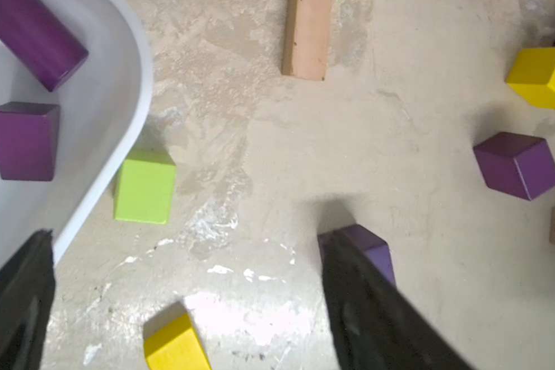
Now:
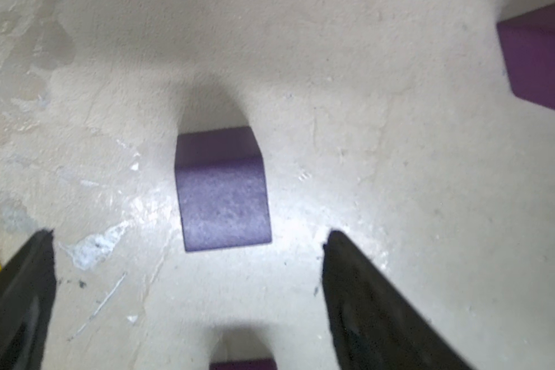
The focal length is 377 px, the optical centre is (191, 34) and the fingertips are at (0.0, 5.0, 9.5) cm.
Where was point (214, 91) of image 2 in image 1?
[336, 204]
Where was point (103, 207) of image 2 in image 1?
[274, 295]
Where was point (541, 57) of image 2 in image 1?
[501, 168]
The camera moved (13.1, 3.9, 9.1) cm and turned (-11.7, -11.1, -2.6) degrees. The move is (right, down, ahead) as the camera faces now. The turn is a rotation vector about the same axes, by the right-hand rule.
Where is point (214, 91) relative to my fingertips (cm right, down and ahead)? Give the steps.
Match in image 1: (336, 204)
Lens distortion: small
With the camera's turn undone = (336, 204) rotated by (11.7, 11.1, 2.6) degrees = (407, 137)
Parallax in x = 407 - 214 = 193 px
Pixels from centre = 407 - 191 = 216 px
Depth = (focal length * move right - pixels from centre * move ahead) / parallax = (377 * 13.1 - 216 * 9.1) / 193 = (4938.7 - 1965.6) / 193 = 2973.1 / 193 = 15.4 cm
Right of the camera = (x - centre x) * depth / focal length = (214 - 191) * 15.4 / 377 = 0.9 cm
Down from the camera = (y - centre y) * depth / focal length = (91 - 34) * 15.4 / 377 = 2.3 cm
Offset = (right, down, depth) - fingertips = (0.9, 2.3, 15.4) - (0.0, 5.0, 9.5) = (0.9, -2.7, 5.9) cm
If I closed now, would that point be between the fingertips? no
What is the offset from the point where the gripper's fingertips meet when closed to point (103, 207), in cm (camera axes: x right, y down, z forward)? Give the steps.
Match in image 1: (274, 295)
Lens distortion: small
With the camera's turn undone = (274, 295) rotated by (11.7, 11.1, 2.6) degrees = (331, 209)
Parallax in x = 331 - 103 = 228 px
Pixels from centre = 331 - 191 = 140 px
Depth = (focal length * move right - pixels from centre * move ahead) / parallax = (377 * 13.1 - 140 * 9.1) / 228 = (4938.7 - 1274) / 228 = 3664.7 / 228 = 16.1 cm
Right of the camera: about -3.7 cm
Down from the camera: about 6.9 cm
Offset = (right, down, depth) - fingertips = (-3.7, 6.9, 16.1) - (0.0, 5.0, 9.5) = (-3.7, 1.9, 6.6) cm
If I closed now, would that point be between the fingertips? no
